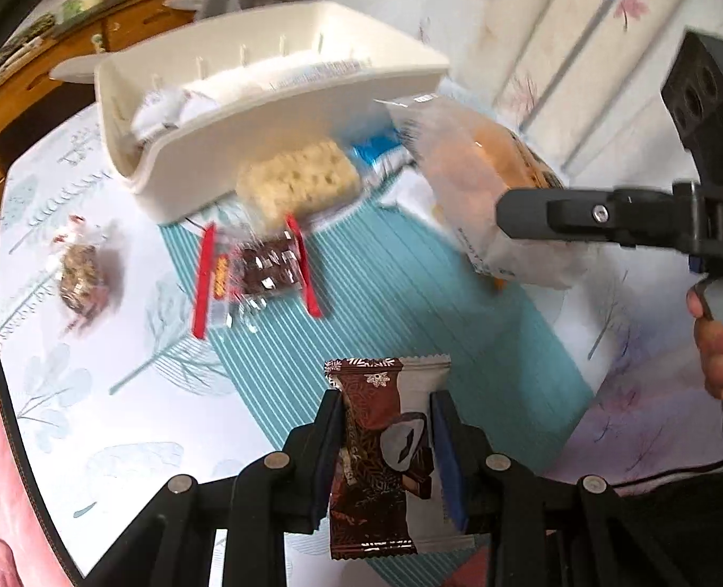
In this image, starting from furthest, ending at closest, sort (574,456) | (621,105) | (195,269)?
(574,456) → (621,105) → (195,269)

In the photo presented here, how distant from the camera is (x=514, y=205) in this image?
0.100 metres

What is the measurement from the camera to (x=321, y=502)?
0.224ft

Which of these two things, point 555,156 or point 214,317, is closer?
point 214,317

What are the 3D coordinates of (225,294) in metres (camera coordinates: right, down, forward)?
(-0.091, 0.000, 0.207)

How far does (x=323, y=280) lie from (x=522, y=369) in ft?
0.545

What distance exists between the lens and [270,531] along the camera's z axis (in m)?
0.051

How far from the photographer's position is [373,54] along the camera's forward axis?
1.093 feet

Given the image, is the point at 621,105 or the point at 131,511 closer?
the point at 131,511

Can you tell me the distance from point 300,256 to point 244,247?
0.042 m

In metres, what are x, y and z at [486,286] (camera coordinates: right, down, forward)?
(0.103, -0.007, 0.256)

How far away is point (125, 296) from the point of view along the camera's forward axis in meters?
0.199

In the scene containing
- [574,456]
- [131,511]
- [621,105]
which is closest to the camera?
[131,511]

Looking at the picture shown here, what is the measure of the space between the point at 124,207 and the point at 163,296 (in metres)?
0.110

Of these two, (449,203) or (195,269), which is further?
(195,269)

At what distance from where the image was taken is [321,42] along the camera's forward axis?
1.238 feet

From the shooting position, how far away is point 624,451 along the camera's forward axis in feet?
1.167

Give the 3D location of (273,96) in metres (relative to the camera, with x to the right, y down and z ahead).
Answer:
(-0.061, -0.134, 0.189)

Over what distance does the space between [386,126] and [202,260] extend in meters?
0.216

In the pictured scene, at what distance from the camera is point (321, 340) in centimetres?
21.2

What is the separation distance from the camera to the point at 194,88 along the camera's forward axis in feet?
1.026

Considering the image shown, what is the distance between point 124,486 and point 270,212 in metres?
0.216

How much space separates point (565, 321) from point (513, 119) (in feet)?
1.018
